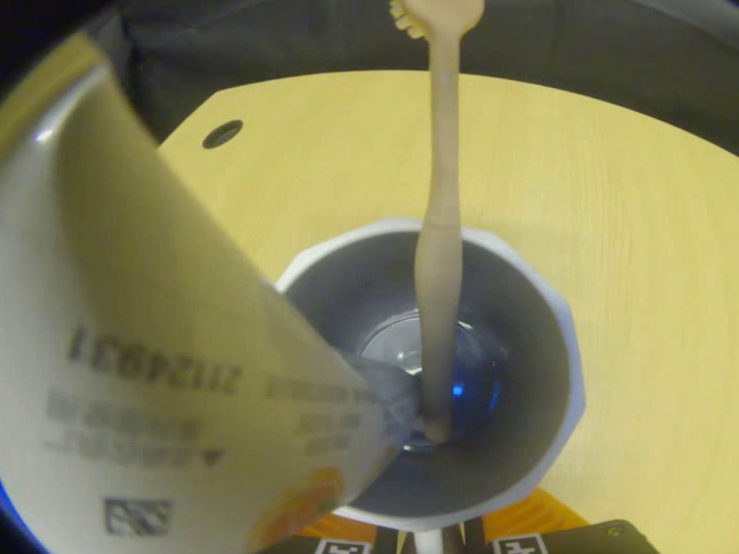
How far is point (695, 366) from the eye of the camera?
0.137 m

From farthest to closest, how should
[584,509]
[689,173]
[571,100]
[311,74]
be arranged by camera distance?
[311,74] → [571,100] → [689,173] → [584,509]

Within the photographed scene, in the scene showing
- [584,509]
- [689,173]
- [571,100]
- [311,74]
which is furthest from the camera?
[311,74]

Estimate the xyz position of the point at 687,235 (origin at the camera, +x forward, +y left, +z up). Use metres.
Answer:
(0.179, -0.257, 0.052)

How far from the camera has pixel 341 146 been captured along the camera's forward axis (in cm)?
28.6

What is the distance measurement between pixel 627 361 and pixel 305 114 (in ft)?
1.302

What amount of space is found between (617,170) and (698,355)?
19.2cm

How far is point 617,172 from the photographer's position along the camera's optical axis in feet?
0.724

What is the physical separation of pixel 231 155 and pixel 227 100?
19.4 centimetres

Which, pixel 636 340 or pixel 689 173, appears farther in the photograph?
pixel 689 173

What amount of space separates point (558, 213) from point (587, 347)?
114 mm

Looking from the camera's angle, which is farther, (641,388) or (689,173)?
(689,173)

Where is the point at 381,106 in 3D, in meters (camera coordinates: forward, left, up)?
(0.309, -0.004, 0.206)

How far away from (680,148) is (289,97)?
1.538ft

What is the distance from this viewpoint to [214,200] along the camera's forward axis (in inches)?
11.42

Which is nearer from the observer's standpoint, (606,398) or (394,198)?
(606,398)

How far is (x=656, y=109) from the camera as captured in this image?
0.286 m

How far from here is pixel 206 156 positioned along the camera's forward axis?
0.333 metres

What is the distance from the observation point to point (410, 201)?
0.241m

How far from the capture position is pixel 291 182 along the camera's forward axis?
275 millimetres

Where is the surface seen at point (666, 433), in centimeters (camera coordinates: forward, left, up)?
(12.5, -18.7, -11.0)

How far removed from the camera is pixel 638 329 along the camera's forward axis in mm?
163

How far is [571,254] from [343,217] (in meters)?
0.167
